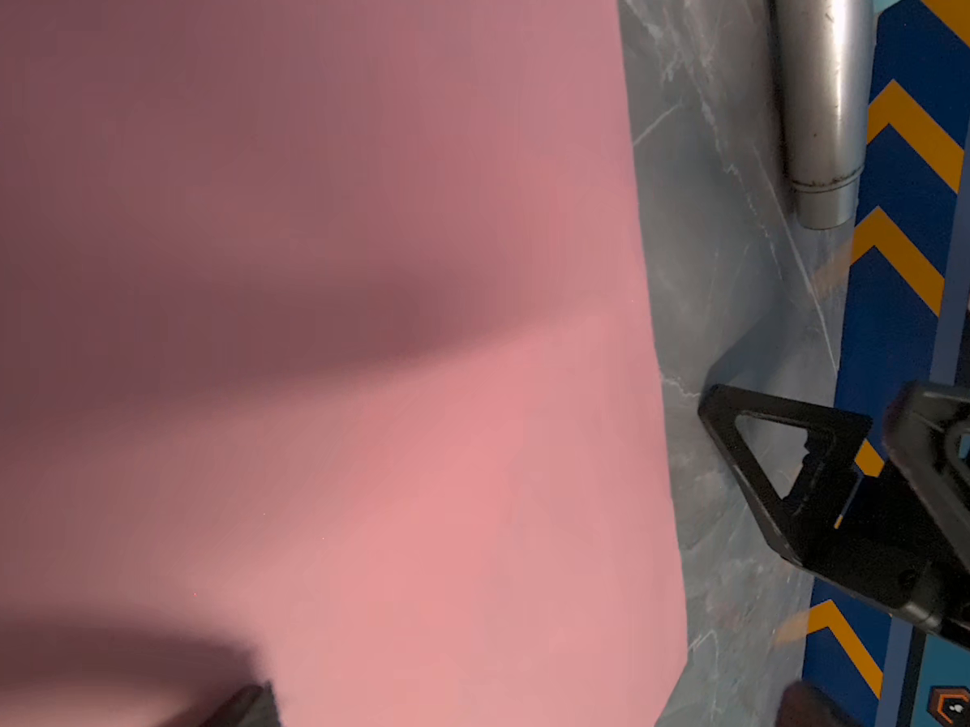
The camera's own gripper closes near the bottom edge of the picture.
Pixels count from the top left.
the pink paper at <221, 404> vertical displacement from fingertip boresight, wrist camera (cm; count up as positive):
+4.8
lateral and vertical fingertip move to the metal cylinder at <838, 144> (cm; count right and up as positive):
[+12.9, +7.6]
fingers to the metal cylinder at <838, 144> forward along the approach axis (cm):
18.9
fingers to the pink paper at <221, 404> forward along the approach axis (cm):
1.6
